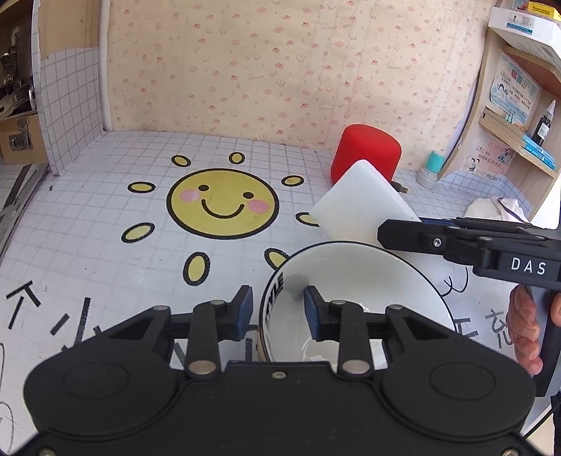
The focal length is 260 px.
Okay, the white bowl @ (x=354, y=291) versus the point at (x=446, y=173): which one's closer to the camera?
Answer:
white bowl @ (x=354, y=291)
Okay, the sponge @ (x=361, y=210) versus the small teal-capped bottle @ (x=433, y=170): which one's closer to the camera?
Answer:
sponge
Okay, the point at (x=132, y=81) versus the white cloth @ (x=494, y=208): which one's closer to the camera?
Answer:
point at (x=132, y=81)
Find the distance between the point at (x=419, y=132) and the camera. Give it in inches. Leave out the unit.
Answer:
14.7
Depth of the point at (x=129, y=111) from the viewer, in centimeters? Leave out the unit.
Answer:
33.3
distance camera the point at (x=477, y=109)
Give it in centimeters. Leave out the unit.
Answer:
31.1
